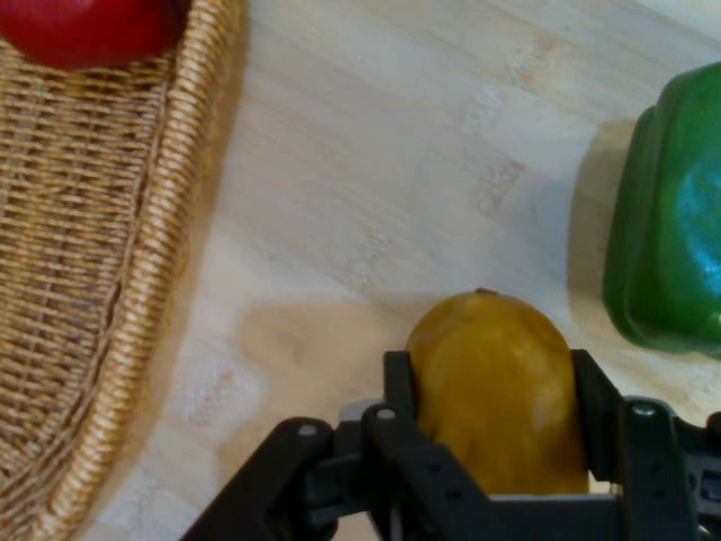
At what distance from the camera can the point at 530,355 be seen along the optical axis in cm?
16.1

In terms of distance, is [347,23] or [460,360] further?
[347,23]

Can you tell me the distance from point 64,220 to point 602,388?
20.1 cm

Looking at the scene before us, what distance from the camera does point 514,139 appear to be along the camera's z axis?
0.820ft

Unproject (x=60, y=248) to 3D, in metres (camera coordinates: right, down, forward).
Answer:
(-0.113, -0.008, 0.258)

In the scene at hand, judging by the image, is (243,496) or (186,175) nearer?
(243,496)

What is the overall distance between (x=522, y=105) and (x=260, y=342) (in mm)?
129

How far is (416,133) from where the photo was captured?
0.837 feet

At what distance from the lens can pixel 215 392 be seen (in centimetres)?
24.9

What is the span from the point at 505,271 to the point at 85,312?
0.15m

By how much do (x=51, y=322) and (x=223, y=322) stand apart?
64mm

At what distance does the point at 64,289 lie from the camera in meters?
0.26

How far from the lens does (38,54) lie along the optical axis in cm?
22.4

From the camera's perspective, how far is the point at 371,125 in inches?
10.15

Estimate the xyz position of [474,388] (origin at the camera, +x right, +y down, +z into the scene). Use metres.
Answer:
(0.027, 0.028, 0.159)

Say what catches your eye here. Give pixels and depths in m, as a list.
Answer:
- yellow fruit (496, 395): 0.157 m

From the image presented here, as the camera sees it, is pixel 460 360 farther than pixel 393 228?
No

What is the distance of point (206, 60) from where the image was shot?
0.23 meters
